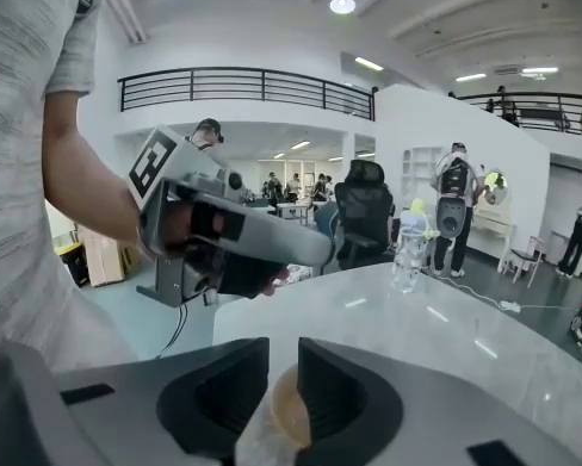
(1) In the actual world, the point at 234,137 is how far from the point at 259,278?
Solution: about 4838 millimetres
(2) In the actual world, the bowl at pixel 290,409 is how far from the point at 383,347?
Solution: about 202 millimetres
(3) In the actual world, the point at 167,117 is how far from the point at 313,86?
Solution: about 3264 millimetres
